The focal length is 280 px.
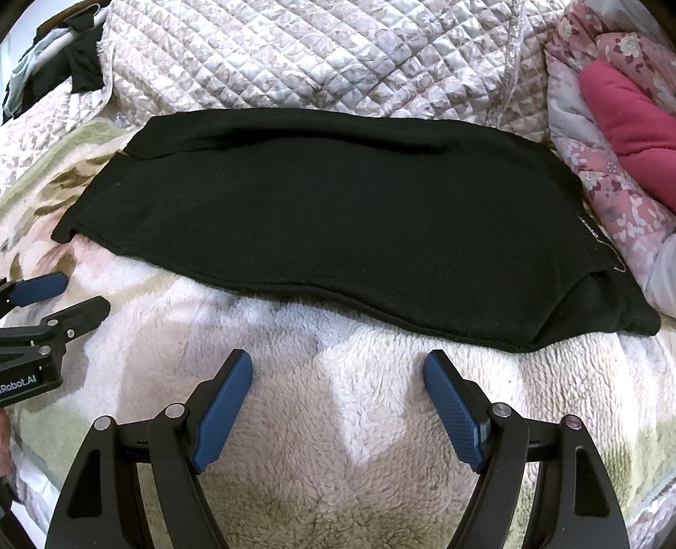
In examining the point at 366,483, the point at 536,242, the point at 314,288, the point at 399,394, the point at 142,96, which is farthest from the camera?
the point at 142,96

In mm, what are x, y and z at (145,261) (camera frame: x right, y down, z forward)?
(-128, -10, 152)

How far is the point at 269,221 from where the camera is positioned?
0.556 ft

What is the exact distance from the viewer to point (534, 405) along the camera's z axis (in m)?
0.097

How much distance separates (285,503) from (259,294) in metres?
0.100

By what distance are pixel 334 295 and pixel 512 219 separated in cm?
14.0

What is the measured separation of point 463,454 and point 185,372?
116mm

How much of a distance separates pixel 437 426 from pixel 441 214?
130mm

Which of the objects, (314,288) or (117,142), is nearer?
(314,288)

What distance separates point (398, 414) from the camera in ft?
0.322

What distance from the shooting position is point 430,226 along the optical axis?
0.163 m

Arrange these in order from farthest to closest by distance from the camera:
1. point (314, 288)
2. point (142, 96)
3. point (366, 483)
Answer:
point (142, 96)
point (314, 288)
point (366, 483)

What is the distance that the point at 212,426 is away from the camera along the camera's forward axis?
68 mm

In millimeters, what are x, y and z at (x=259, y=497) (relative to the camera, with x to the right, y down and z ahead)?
(-29, 82, 75)

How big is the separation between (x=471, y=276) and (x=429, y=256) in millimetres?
25

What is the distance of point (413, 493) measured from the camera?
75 millimetres

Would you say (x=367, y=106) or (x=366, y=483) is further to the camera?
(x=367, y=106)

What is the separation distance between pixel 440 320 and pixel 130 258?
19.7 centimetres

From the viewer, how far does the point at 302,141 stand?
24.6 centimetres

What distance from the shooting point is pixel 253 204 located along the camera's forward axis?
18.3 cm

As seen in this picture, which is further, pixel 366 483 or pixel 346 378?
pixel 346 378

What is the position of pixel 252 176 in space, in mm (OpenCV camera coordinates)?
(-70, -82, 212)

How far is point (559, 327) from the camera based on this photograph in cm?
10.6
